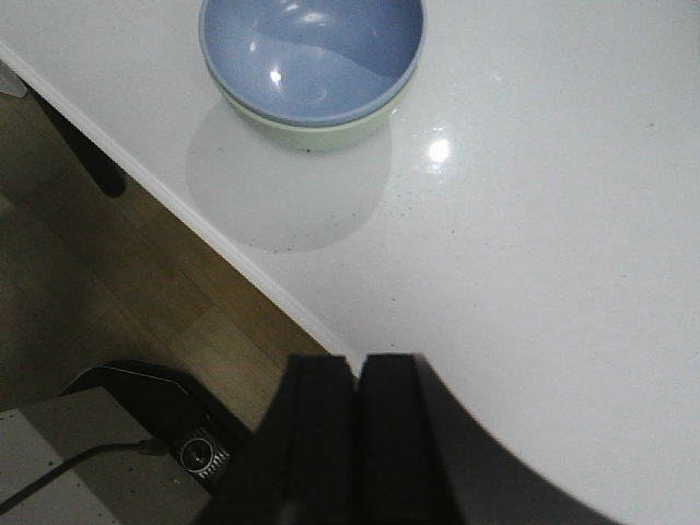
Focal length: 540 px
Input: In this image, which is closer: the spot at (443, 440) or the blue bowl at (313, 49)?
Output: the spot at (443, 440)
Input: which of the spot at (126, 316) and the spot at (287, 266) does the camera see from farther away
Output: the spot at (126, 316)
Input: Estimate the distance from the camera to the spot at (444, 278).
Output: 33.9 cm
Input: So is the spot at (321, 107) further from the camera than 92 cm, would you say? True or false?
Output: false
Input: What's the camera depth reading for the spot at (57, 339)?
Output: 109.9 cm
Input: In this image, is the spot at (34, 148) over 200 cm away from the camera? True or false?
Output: false
